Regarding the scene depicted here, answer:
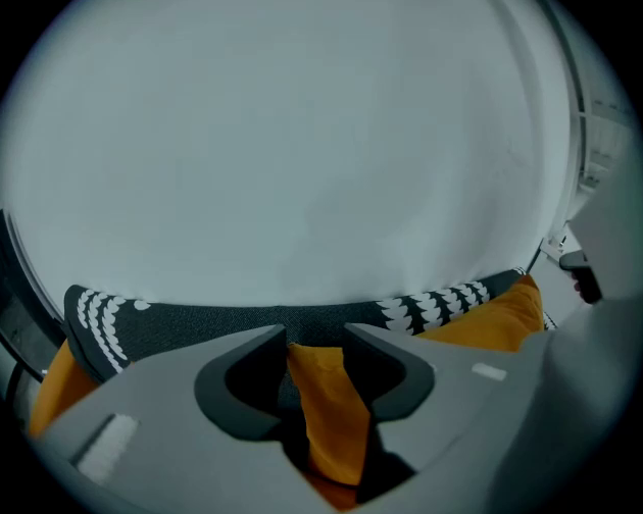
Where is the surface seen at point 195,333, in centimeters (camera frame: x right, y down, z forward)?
(-15.3, 9.4, 14.5)

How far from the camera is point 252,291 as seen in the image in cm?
17.7

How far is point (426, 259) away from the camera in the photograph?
206mm

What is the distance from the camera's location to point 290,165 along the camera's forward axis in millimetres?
121

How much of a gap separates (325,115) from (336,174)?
54mm

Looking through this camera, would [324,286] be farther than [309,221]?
Yes

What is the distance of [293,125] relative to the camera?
4.12 inches

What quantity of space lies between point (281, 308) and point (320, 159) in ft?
0.553

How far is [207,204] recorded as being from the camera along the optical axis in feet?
0.401

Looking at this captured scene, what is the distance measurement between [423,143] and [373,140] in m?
0.062

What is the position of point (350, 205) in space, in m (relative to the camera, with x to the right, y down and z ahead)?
(0.029, -0.052, 0.148)

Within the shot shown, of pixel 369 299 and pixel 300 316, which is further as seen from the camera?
pixel 369 299

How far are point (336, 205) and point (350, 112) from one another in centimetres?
8.8

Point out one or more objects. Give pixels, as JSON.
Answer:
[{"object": "dark patterned backrest", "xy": [180, 323]}, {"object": "orange cushion", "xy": [331, 422]}]

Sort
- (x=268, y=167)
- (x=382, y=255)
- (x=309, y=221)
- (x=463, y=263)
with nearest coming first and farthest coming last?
(x=268, y=167), (x=309, y=221), (x=382, y=255), (x=463, y=263)

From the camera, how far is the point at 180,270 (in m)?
0.147

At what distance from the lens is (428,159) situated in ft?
0.440

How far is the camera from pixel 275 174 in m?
0.123
